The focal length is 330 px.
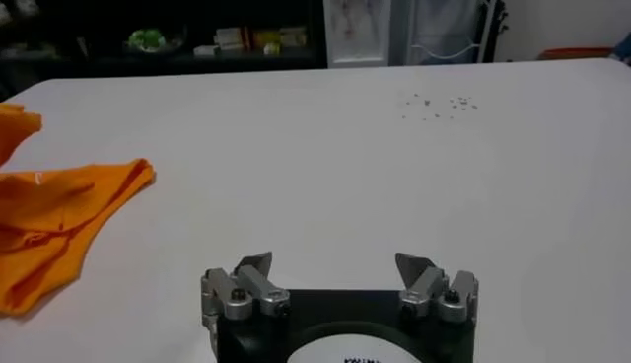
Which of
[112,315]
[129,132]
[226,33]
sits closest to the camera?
[112,315]

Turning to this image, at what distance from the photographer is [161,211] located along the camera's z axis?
0.386 metres

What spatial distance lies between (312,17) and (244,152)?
157.4 centimetres

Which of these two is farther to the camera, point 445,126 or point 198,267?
point 445,126

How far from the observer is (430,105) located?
1.689ft

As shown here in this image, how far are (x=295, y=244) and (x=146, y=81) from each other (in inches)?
22.91

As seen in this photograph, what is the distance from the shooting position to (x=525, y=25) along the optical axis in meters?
1.702

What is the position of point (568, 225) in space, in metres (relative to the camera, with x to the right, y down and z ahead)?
(0.246, 0.038, 0.316)

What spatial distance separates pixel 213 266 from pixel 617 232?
38.9cm

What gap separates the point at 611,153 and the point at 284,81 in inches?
20.14

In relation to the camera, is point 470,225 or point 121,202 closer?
point 470,225

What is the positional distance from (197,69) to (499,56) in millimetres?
1722

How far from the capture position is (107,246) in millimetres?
351

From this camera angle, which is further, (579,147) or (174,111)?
(174,111)

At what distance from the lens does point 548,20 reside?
1.673 metres

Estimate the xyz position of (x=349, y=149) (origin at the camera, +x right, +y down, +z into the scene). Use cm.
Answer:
(4.3, -5.1, 44.6)

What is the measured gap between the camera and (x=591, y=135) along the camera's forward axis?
0.415 metres

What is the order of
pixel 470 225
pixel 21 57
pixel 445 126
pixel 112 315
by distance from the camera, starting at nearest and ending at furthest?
pixel 112 315 → pixel 470 225 → pixel 445 126 → pixel 21 57

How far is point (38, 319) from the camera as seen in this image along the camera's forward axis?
29.2 centimetres

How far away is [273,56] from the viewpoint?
1713 millimetres

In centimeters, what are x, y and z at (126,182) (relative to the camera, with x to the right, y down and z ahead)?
(-25.2, -0.5, 42.4)

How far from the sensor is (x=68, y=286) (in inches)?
12.42

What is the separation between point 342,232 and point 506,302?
156 mm
